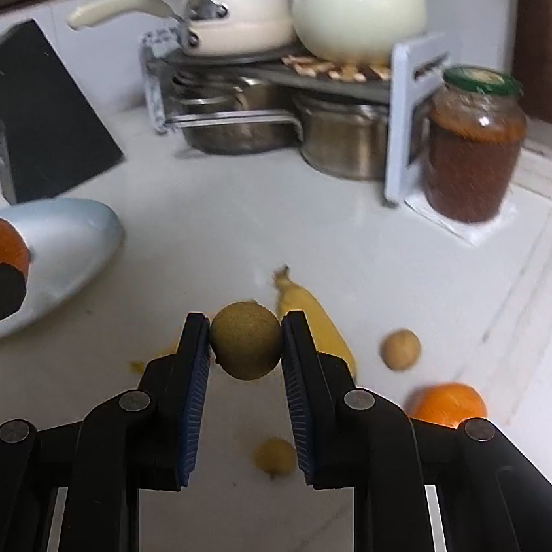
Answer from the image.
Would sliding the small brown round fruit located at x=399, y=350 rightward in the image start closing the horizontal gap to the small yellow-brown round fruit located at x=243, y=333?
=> no
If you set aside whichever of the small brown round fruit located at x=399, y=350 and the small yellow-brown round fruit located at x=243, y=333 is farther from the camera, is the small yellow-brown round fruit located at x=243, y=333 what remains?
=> yes
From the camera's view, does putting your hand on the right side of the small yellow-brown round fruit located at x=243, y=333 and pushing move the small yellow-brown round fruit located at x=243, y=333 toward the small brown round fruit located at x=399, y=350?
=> no
